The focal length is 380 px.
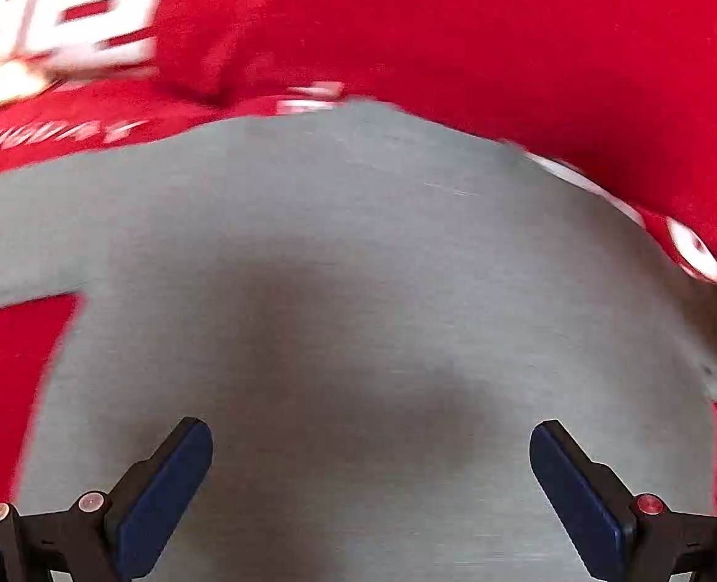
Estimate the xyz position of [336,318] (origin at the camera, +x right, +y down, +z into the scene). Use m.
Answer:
(-0.010, 0.013, 0.177)

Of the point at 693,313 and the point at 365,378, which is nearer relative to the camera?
the point at 365,378

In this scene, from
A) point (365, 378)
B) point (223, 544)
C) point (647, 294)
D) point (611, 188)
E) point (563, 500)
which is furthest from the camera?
point (611, 188)

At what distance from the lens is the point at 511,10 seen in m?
0.214

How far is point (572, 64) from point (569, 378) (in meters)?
0.238

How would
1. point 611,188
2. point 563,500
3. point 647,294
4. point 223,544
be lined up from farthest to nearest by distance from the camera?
point 611,188 → point 647,294 → point 223,544 → point 563,500

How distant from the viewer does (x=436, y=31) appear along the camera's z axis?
24.2 cm

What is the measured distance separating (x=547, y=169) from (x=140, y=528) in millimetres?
346

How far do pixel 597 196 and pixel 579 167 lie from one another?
0.037 metres

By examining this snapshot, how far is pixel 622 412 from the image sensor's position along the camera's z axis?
0.181m

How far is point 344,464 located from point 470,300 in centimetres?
10.7

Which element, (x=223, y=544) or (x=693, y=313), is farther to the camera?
(x=693, y=313)

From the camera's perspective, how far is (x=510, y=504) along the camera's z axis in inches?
5.55

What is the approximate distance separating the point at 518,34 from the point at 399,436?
0.940 ft

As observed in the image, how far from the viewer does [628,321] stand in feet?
0.702

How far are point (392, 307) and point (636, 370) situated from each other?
16.9 cm

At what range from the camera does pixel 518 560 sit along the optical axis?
0.127 m

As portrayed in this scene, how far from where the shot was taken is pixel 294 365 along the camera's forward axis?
16.1cm

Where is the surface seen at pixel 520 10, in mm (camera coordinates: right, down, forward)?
(119, -213, 213)

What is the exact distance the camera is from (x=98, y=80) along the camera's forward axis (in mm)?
285

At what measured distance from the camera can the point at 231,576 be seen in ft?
0.358

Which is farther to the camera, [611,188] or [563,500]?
[611,188]

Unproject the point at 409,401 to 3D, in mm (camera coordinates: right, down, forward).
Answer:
(22, 47, 160)
